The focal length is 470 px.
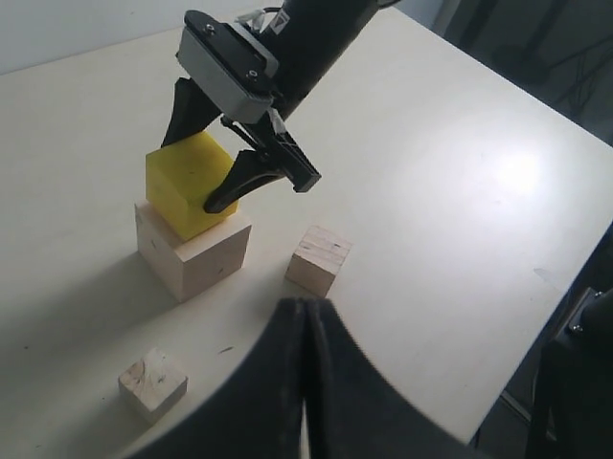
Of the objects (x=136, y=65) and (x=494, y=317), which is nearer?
(x=494, y=317)

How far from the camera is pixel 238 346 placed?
0.454m

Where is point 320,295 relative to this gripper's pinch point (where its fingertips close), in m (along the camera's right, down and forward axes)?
(0.015, 0.063, 0.388)

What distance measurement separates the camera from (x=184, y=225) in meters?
0.403

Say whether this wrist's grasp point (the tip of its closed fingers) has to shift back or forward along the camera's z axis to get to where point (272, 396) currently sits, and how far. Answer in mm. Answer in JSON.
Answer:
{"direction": "back", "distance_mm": 46}

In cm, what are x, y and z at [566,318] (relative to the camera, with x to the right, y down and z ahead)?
(29.8, 12.7, 54.3)

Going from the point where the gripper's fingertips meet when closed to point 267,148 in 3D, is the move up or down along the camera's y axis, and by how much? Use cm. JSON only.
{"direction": "up", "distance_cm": 7.7}

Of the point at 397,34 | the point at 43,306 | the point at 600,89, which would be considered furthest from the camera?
the point at 600,89

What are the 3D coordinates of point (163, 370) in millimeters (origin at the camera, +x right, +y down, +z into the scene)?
(-115, 132, 384)

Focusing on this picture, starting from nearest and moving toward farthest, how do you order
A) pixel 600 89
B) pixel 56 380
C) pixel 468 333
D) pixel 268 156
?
1. pixel 268 156
2. pixel 56 380
3. pixel 468 333
4. pixel 600 89

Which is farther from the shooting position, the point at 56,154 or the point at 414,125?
the point at 414,125

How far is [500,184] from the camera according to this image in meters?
0.699

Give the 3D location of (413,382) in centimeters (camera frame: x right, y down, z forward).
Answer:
(10.7, 17.3, 46.9)

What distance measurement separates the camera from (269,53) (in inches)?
13.42

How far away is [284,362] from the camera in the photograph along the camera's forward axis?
8.5cm

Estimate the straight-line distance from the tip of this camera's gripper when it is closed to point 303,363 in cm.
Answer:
2.2

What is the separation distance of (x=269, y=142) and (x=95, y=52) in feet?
1.561

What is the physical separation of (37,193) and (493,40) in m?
2.131

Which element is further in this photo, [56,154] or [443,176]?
[443,176]

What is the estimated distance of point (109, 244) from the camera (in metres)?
0.495

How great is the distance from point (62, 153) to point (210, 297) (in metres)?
0.258

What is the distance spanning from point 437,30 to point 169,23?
1054mm

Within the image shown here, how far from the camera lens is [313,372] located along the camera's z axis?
0.308 feet

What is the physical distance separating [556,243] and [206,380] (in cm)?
49.2

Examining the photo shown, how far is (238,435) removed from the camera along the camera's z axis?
0.204ft

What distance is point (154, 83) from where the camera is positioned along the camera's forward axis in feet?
2.221
